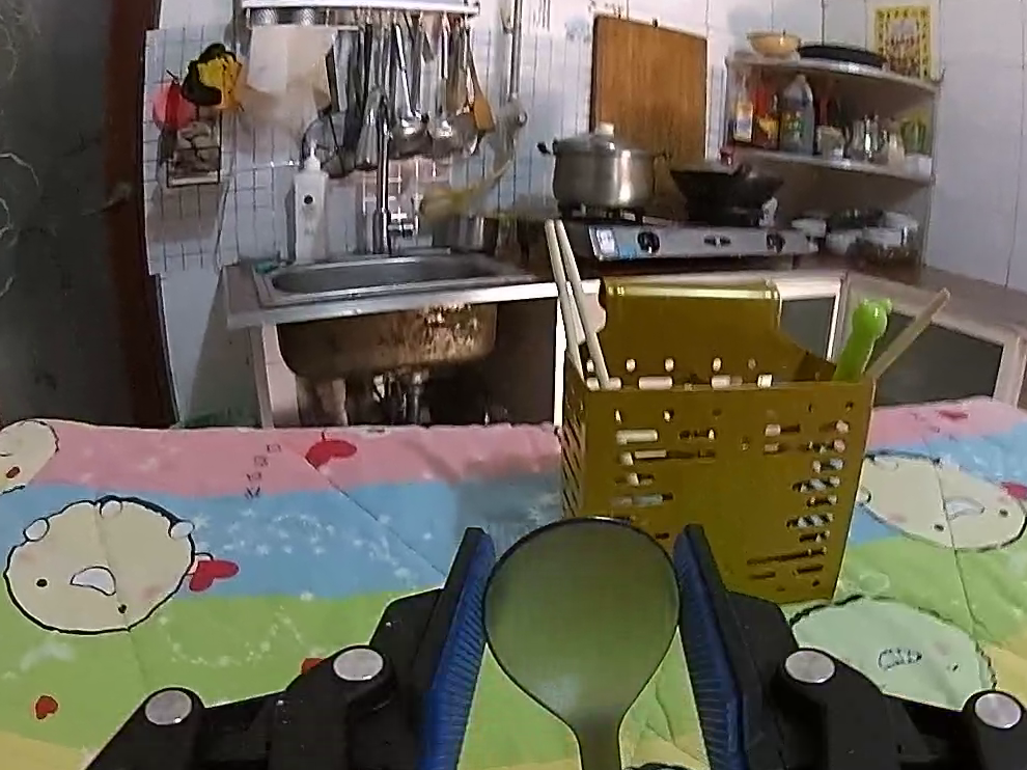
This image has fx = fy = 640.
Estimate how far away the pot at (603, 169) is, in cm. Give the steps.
Actual span ≈ 22.7 cm
Edge pixels: (555, 167), (654, 167)
Span in the image = 654 − 555 = 99 px
Depth = focal length × actual span / span in the image = 640 × 22.7 / 99 = 146.7 cm
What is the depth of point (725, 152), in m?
2.013
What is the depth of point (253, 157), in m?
1.302
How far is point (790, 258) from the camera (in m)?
1.643
